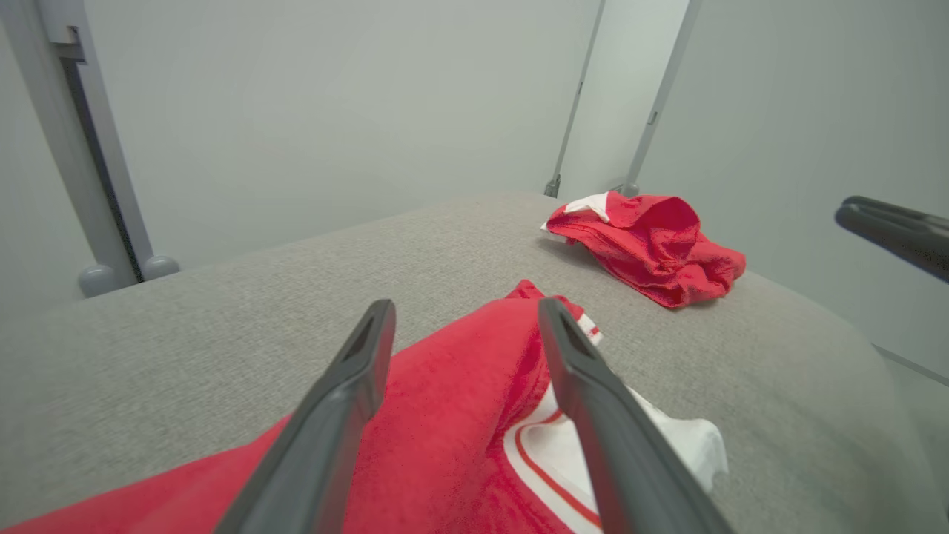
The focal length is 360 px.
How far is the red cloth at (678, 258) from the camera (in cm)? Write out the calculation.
Physical size ≈ 14.3 cm
Edges: (594, 200), (726, 292)
Size in pixels = √((726 - 594)² + (292 - 200)²) = 161 px
Depth = focal length · physical size / size in pixels = 360 · 14.3 / 161 = 32.0 cm
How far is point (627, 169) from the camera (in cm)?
117.8
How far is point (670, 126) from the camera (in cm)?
102.8
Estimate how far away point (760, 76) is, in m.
0.846
